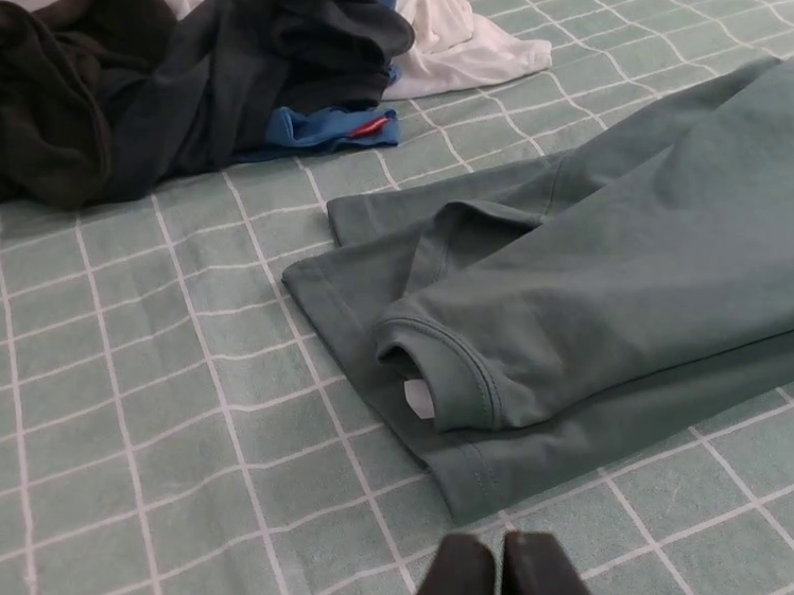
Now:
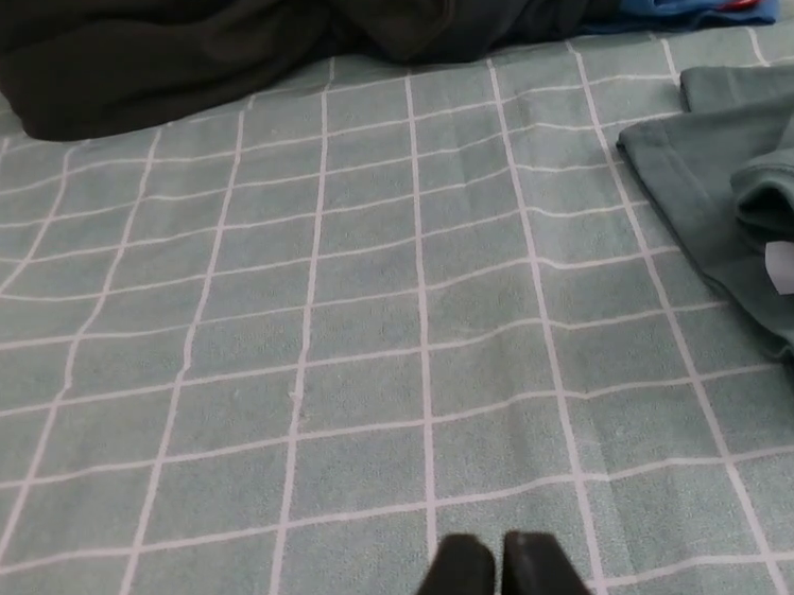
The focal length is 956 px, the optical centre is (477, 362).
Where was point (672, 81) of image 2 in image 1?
[321, 209]
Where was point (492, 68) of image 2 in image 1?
[158, 210]
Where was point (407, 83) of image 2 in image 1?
[78, 234]
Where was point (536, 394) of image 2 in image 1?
[245, 536]
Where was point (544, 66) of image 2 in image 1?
[206, 205]
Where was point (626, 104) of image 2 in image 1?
[285, 235]
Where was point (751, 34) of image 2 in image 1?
[379, 158]
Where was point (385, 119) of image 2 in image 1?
[63, 274]
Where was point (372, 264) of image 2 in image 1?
[78, 432]
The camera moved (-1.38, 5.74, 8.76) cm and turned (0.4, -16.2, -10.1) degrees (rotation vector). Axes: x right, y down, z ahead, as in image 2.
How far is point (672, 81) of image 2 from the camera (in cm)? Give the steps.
Match in image 1: (321, 209)
Lens distortion: small
Without the rotation = (321, 209) rotated by (-0.4, 16.2, 10.1) degrees = (621, 215)
Shift in y = 215 - 81 = 134 px
Pixels from centre = 215 - 362 = -147 px
Depth = (focal length · move down - pixels from centre · move ahead) / shift = (956 · 5.74 - (-147) · 8.76) / 134 = (5487.44 - (-1287.72)) / 134 = 6775.16 / 134 = 50.6 cm
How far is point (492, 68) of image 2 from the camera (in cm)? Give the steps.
Match in image 1: (158, 210)
Lens distortion: small
Without the rotation = (158, 210) rotated by (-0.4, 16.2, 10.1) degrees = (467, 196)
Shift in y = 196 - 68 = 128 px
Pixels from centre = 196 - 362 = -166 px
Depth = (focal length · move down - pixels from centre · move ahead) / shift = (956 · 5.74 - (-166) · 8.76) / 128 = (5487.44 - (-1454.16)) / 128 = 6941.6 / 128 = 54.2 cm
